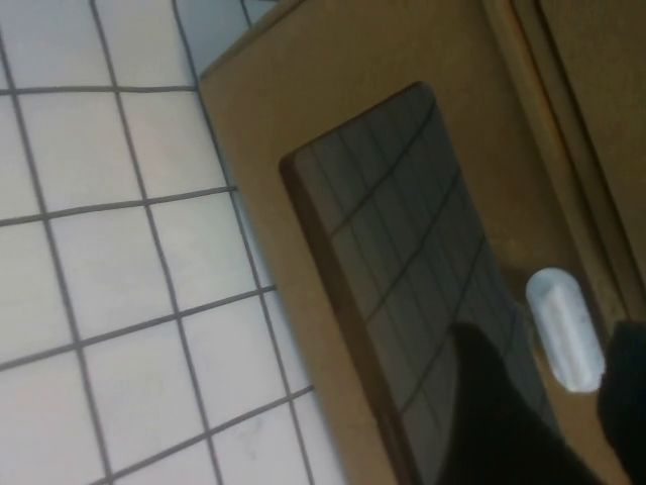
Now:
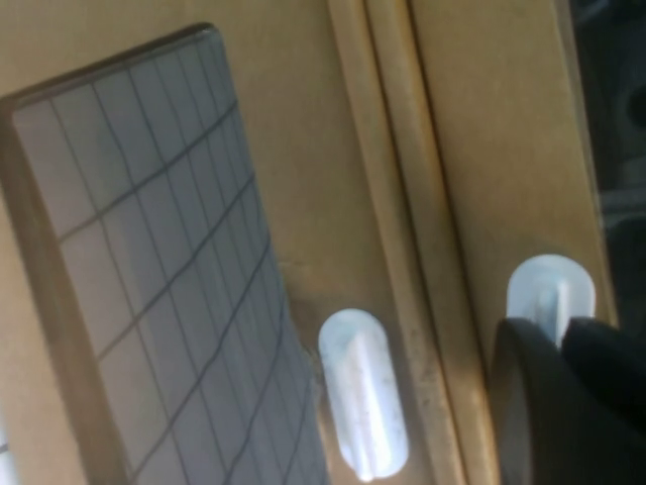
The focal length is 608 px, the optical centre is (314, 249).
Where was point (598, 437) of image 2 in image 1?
on the gripper
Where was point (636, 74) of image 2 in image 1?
out of view
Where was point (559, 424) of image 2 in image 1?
on the gripper
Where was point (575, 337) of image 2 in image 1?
on the gripper
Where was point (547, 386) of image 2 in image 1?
on the gripper
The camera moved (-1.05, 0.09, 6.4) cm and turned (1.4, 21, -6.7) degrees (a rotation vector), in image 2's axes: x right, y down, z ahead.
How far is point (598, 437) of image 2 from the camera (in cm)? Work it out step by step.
Same point in image 1: it moves with the camera, so can't triangulate
Depth: about 6.9 cm
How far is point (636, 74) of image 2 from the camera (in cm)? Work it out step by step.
Same point in image 1: out of view, so can't triangulate
Depth: about 23.3 cm
